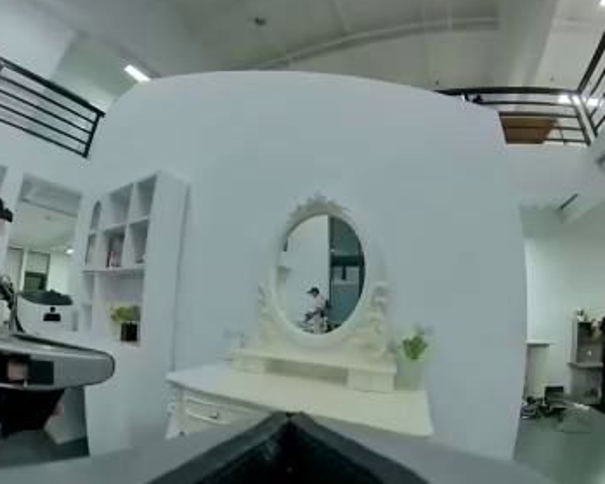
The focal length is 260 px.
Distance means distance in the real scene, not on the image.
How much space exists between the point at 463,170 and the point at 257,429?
1.305m

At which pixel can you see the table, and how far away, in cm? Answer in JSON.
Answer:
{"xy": [297, 394], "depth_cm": 78.4}

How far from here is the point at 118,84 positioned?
3.935m

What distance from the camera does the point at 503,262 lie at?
36.41 inches

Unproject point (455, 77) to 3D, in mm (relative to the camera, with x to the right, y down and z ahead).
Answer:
(3101, -3475, 4678)

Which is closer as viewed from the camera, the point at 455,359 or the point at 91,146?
the point at 455,359

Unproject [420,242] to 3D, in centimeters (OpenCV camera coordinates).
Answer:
(50.3, -1.0, 107.6)

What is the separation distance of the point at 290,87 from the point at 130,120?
2121 mm

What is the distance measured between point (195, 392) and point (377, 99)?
64.40 inches

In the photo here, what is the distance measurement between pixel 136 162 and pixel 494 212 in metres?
2.779

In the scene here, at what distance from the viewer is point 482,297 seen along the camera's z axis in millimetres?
921

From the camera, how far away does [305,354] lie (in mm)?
1069

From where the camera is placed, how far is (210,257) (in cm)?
153.4

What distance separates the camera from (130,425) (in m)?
1.077

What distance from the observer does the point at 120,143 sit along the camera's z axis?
2543mm

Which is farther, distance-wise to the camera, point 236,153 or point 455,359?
point 236,153

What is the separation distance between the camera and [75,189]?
274.6 cm

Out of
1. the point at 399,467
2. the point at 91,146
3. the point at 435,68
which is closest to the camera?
the point at 399,467
